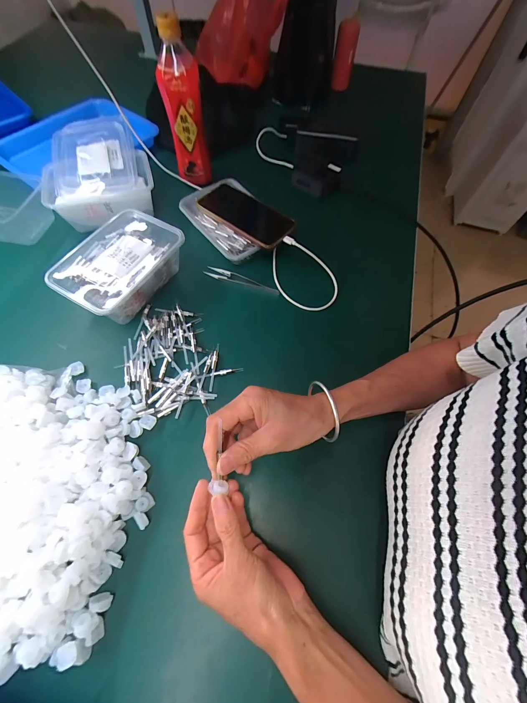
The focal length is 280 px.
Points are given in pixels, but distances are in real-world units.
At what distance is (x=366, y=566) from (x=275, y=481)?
0.126 m

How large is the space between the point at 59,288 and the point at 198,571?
1.202 feet

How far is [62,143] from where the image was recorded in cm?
50.1

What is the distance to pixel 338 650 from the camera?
231mm

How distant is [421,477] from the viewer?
0.755 feet

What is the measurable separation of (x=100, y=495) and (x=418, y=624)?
0.962 ft

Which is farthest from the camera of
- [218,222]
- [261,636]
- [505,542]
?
[218,222]

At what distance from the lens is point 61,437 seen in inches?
12.66

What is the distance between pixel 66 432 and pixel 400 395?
1.245 ft

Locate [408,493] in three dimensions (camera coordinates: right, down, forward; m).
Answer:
(0.120, 0.118, 0.236)

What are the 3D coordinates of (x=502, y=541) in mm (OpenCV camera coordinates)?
(146, 116, 173)

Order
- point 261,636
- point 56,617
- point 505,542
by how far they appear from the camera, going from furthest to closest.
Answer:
point 56,617, point 261,636, point 505,542

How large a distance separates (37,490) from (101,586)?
0.370 feet

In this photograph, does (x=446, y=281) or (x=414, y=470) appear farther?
(x=446, y=281)

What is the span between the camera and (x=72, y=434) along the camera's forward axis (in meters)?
0.325

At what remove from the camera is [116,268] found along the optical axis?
39.3 cm

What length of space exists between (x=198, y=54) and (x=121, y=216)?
1.995 ft

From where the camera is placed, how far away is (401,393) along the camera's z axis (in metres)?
0.315

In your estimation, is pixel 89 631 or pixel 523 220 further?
pixel 523 220

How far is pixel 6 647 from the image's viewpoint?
0.810ft

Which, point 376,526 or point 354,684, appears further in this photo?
point 376,526

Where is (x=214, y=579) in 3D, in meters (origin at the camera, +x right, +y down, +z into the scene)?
(-0.041, 0.190, 0.238)

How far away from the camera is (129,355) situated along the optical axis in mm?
387
